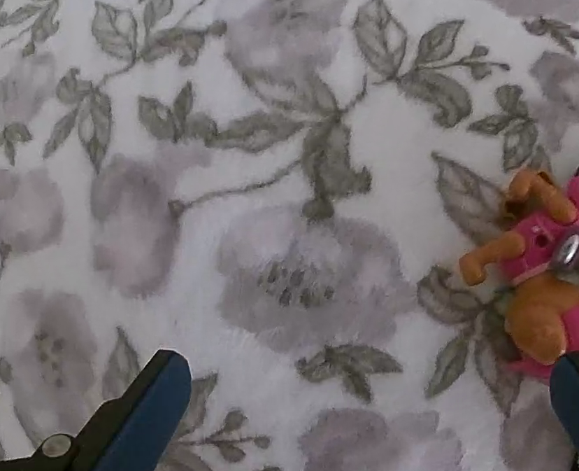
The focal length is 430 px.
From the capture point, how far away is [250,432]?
0.517 feet

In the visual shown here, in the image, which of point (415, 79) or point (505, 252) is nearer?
point (505, 252)

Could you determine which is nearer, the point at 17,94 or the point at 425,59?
the point at 425,59

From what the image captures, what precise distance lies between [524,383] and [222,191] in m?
0.148

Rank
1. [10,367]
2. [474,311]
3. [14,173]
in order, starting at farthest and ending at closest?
[14,173] > [10,367] > [474,311]

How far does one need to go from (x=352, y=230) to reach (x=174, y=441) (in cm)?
11.5

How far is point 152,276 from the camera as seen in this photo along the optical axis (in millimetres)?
175

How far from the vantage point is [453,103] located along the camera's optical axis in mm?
175

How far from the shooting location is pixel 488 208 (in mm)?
164

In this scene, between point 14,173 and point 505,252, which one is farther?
point 14,173

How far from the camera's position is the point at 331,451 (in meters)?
0.152

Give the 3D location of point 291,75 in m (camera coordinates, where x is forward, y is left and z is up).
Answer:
(0.186, 0.001, 0.072)

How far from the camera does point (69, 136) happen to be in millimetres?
196

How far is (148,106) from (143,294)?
0.288 feet

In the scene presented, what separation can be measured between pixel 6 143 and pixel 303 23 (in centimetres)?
17.7

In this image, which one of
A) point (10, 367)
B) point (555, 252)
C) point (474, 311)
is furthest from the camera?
point (10, 367)

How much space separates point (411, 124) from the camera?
175mm

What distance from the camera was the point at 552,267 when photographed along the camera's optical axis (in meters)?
0.132

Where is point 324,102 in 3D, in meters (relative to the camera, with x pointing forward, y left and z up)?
(0.182, -0.014, 0.058)

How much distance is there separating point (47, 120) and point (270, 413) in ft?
0.605

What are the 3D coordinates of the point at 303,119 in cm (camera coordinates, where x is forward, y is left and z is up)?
(18.1, -0.5, 5.0)

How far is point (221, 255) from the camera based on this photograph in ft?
0.569

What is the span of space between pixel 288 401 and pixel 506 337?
0.090 meters
